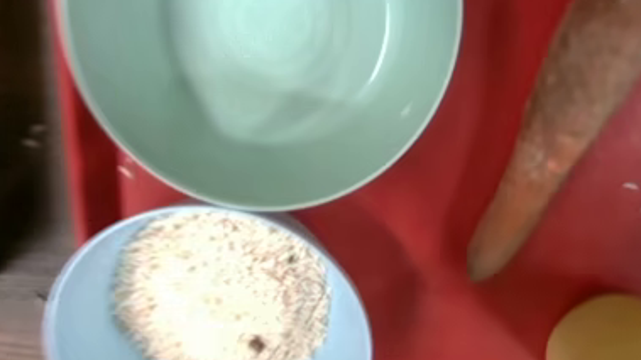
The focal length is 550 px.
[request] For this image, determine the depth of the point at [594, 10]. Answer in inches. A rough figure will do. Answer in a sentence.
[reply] The z-distance from the camera to the point at [594, 10] is 7 inches.
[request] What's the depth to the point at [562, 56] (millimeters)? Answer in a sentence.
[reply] The point at [562, 56] sits 189 millimeters from the camera.
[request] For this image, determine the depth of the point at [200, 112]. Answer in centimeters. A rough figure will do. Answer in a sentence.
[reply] The point at [200, 112] sits 21 centimeters from the camera.
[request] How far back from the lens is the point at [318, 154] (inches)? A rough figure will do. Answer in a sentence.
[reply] Looking through the camera, the point at [318, 154] is about 8 inches away.
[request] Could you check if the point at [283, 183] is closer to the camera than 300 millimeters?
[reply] Yes
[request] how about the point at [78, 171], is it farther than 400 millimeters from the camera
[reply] No
